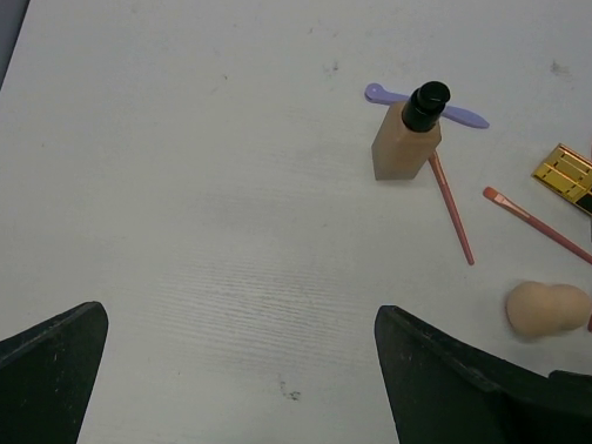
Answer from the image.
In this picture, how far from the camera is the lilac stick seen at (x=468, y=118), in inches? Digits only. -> 14.8
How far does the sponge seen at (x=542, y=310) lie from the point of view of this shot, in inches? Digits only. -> 12.0
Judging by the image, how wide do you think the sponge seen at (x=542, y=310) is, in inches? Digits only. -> 1.4
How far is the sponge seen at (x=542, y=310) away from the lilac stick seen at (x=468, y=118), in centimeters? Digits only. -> 16.8
